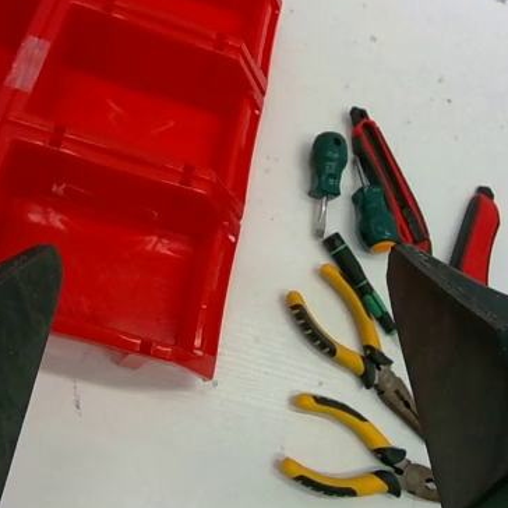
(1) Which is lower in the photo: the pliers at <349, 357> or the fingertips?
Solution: The pliers at <349, 357>
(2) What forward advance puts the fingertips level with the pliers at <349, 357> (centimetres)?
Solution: 8.8 centimetres
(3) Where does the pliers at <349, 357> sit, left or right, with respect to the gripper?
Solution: Right
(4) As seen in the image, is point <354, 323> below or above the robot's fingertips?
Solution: Below
